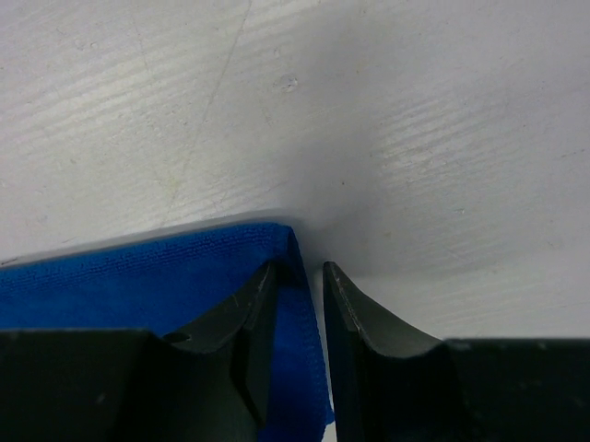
How far off is the spot at [555, 28] from whoever took this picture? (in centimetres)
10.6
Tell me the distance from the camera to the spot at [453, 284]. (in centimetres)
14.9
I'd like the distance from the camera to the spot at [189, 17]. (in centimetres)
11.2
What is the Euclidean distance between the spot at [268, 308] and the spot at [48, 17]? (in centimetres)
11.8
depth from camera for the spot at [230, 335]
(in centimetres)
7.4
